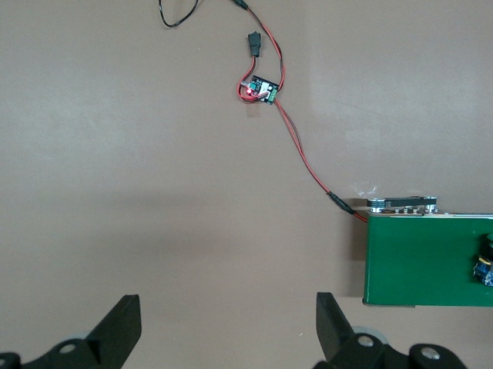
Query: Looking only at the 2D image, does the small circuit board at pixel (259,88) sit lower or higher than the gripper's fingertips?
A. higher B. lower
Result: A. higher
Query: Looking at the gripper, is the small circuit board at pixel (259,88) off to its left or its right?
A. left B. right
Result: B. right
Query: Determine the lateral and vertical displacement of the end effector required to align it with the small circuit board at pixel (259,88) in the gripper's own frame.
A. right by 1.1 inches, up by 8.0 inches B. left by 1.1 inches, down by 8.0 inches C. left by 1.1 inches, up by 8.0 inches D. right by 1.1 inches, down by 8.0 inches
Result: A. right by 1.1 inches, up by 8.0 inches
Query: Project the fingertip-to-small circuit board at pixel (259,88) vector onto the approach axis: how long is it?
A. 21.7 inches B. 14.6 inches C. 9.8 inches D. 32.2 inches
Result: B. 14.6 inches
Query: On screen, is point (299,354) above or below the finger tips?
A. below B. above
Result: A. below
